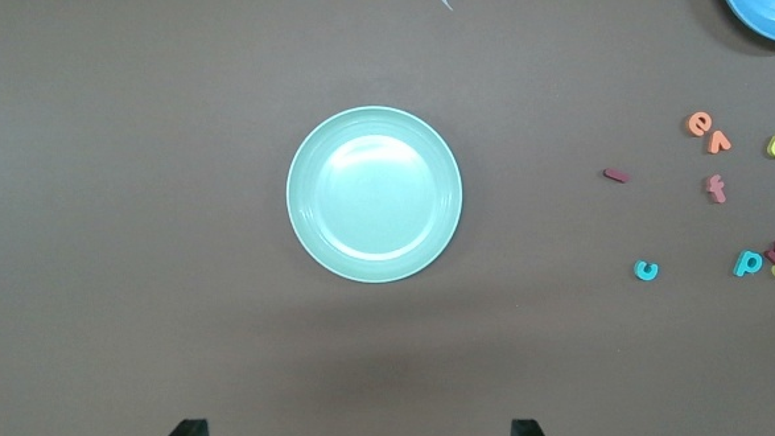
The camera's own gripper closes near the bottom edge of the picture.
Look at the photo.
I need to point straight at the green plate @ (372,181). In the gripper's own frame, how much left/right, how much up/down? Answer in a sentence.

Shift 1.4 centimeters left and 8.8 centimeters up.

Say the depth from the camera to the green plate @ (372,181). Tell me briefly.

59.2 centimeters or so.

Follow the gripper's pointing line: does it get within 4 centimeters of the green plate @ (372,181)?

no

